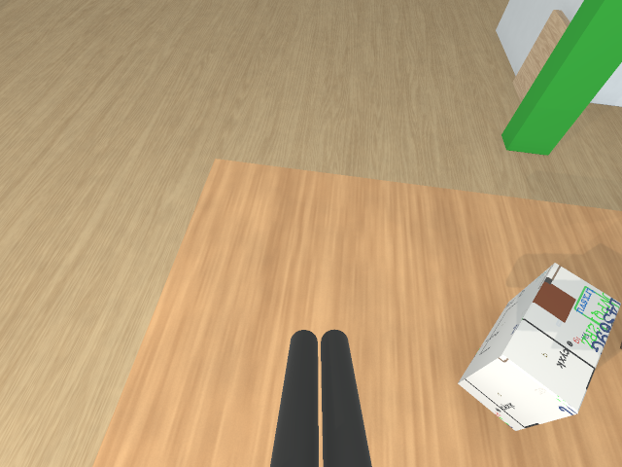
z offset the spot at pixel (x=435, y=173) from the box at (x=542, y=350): 1.4 m.
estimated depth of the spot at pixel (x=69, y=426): 0.9 m.
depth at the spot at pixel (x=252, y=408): 0.2 m.
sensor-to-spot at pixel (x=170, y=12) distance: 2.3 m.
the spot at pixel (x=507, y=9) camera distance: 2.3 m.
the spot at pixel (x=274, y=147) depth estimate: 1.6 m.
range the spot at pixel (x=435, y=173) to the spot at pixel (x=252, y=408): 1.5 m.
